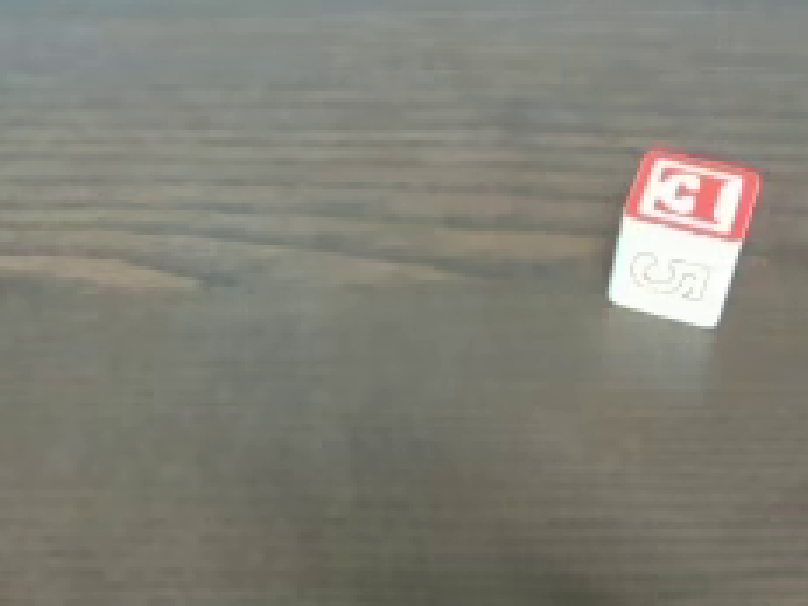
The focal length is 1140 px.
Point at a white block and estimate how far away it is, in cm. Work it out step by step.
Location: (690, 204)
Edges: (662, 316), (701, 160)
Size in the image = √((701 − 662)² + (316 − 160)²) = 161 px
True size ≈ 4.2 cm
Distance from the camera = focal length × true size / size in the image = 1140 × 4.2 / 161 = 29.7 cm
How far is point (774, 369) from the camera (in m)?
0.289
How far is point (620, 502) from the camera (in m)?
0.263
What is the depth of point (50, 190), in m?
0.347
